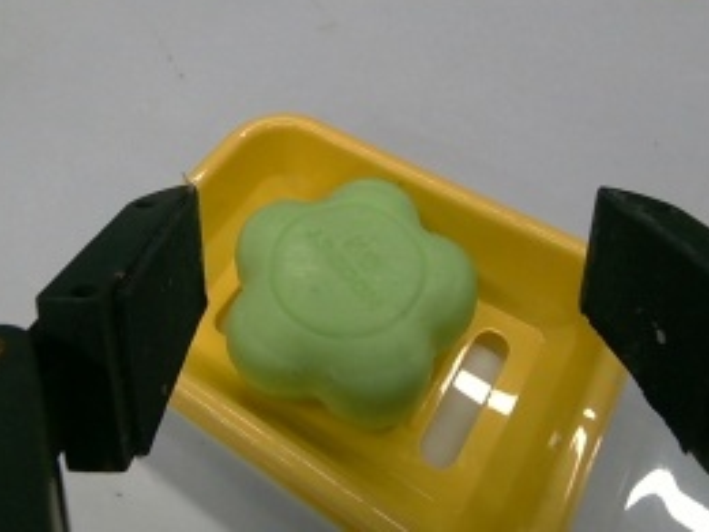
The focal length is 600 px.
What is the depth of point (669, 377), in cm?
7.8
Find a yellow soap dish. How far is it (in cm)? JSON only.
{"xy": [486, 470], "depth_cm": 15.3}
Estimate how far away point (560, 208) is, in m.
0.21
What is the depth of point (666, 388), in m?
0.08
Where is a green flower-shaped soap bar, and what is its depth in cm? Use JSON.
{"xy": [353, 306], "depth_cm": 14.0}
